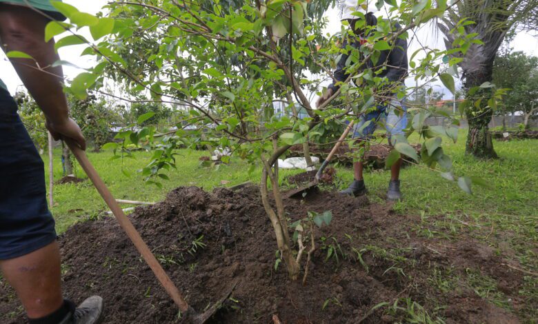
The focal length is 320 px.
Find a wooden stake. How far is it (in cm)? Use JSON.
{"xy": [50, 171], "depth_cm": 295.3}
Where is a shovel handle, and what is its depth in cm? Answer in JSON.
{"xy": [127, 227], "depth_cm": 139.6}
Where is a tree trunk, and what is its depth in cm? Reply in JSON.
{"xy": [278, 221], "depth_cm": 153.0}
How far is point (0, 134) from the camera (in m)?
1.261
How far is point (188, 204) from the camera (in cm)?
211.8
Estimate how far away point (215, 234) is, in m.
1.931
